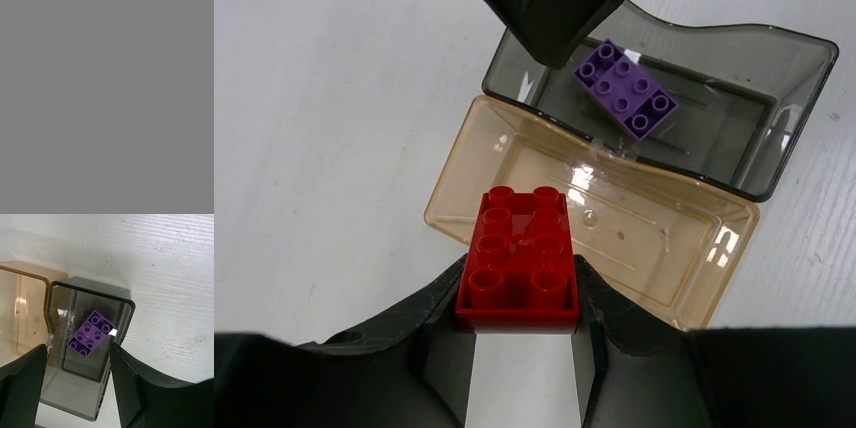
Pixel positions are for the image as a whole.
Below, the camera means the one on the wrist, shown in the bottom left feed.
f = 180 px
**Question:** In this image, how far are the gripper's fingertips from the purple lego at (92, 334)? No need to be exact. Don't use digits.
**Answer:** three inches

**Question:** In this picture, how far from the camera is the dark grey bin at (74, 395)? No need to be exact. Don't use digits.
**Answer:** ten inches

